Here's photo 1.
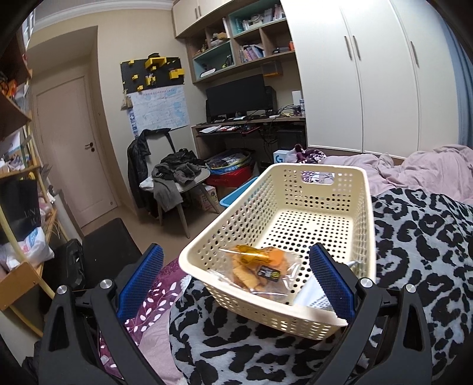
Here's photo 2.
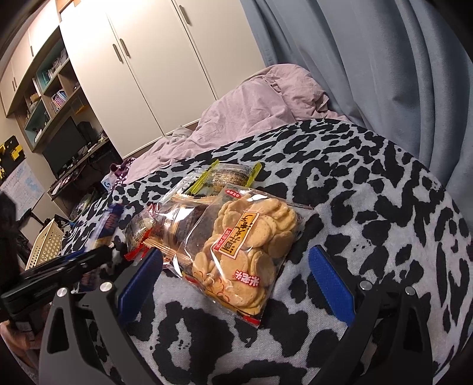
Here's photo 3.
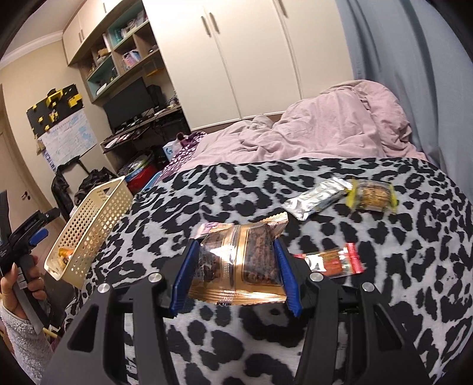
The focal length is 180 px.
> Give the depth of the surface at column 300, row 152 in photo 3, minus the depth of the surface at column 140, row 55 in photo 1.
-2.6 feet
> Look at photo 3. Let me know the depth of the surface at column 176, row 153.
4.6 feet
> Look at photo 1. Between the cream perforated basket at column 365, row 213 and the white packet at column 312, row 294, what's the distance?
0.4 feet
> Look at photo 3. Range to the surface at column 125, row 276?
0.7 feet
